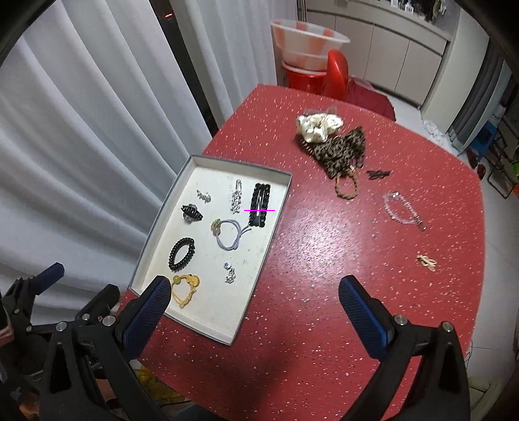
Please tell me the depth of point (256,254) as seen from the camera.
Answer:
0.313 m
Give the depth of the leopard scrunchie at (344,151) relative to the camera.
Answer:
0.330 m
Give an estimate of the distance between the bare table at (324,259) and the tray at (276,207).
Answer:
0.120 m
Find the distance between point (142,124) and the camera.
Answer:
0.392 m
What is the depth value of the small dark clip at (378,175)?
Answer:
0.332 m
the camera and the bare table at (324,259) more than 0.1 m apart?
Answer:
Yes
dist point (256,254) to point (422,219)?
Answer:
0.336 m
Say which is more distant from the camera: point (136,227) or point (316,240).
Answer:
Point (136,227)
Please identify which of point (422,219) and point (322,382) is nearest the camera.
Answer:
Point (322,382)
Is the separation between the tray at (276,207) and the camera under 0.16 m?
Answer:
No
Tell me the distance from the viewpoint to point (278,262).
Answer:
0.307 m
